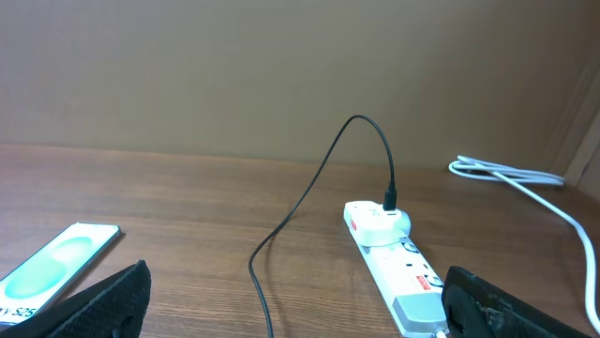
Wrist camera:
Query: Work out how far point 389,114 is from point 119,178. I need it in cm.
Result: 50.9
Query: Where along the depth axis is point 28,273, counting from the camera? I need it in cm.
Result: 31.4
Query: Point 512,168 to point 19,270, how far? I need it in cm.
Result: 77.3
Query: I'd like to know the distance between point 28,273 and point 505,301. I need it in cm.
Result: 41.7
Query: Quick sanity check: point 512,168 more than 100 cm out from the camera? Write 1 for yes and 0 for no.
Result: 0
